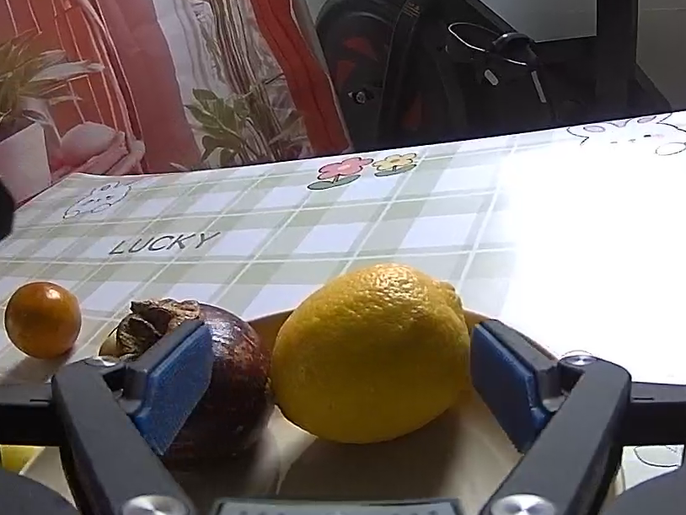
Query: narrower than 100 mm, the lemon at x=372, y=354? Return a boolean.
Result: True
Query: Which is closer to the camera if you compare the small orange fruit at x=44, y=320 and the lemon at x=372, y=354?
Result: The lemon
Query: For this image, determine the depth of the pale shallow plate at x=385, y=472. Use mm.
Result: 179 mm
